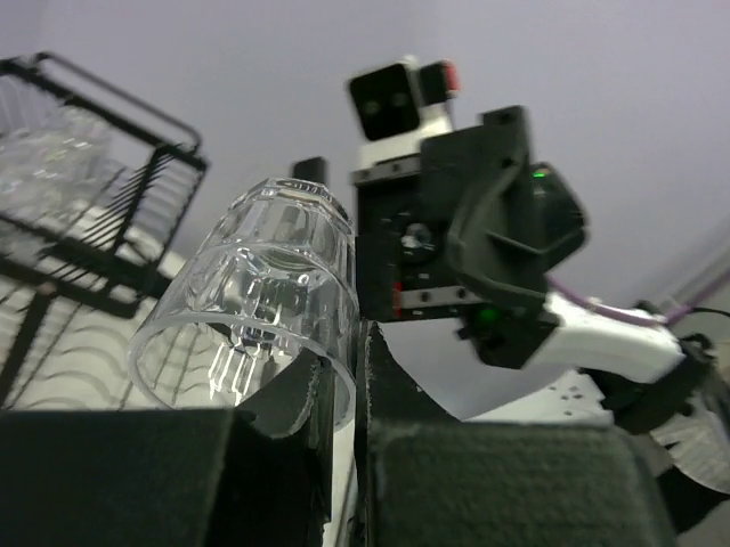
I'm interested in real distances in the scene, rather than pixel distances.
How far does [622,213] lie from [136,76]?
788mm

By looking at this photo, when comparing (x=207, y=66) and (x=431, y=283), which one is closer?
(x=431, y=283)

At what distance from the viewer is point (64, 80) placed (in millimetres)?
691

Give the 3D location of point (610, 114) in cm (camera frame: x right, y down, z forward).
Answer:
(34.7, -23.6, 64.0)

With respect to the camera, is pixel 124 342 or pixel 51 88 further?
pixel 124 342

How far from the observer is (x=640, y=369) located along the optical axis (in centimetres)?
42.9

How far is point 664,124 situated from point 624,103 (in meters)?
0.068

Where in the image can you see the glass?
(262,285)

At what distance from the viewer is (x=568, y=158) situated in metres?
0.671

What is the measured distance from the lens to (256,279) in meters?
0.120

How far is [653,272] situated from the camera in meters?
0.731

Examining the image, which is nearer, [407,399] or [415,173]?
[407,399]

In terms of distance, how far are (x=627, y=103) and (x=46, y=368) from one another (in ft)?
2.679

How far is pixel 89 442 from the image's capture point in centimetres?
3.4

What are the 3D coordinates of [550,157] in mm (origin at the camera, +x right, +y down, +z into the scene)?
(271, -181, 672)

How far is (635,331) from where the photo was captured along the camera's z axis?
41.6 centimetres

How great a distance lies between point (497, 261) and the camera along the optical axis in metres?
0.195

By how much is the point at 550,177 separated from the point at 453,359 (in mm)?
589
